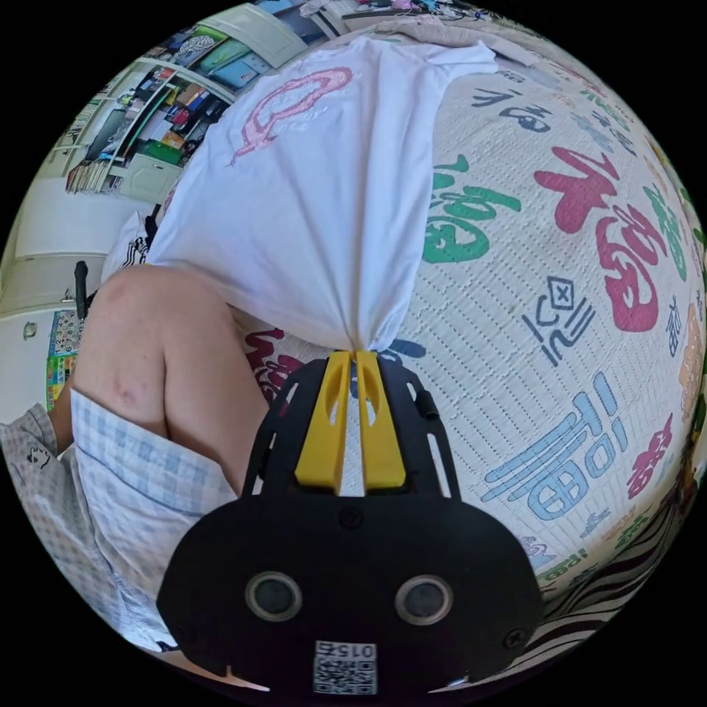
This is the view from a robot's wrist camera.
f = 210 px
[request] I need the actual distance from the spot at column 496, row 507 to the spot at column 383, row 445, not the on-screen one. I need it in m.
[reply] Roughly 0.18 meters
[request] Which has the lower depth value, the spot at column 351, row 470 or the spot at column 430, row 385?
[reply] The spot at column 430, row 385
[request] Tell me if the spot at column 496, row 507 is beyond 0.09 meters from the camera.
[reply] Yes
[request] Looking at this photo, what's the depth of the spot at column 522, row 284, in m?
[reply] Roughly 0.12 meters
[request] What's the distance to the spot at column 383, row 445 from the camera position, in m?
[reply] Roughly 0.07 meters
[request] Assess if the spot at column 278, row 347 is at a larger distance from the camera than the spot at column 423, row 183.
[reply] Yes
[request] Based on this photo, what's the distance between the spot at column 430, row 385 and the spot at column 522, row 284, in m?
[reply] Roughly 0.11 meters
